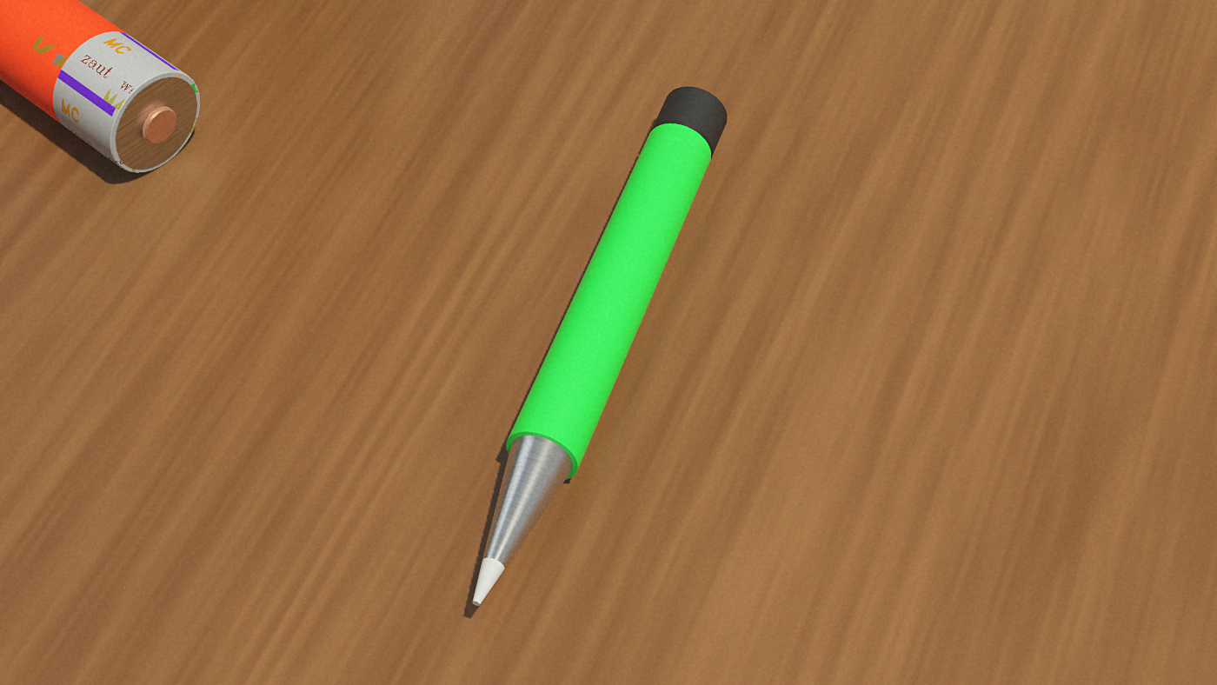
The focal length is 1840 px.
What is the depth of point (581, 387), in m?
0.30
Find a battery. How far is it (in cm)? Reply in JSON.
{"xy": [97, 81], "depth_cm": 33.3}
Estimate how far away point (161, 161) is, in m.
0.35
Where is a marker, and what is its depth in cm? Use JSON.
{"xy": [601, 322], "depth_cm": 30.9}
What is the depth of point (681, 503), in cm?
30.1
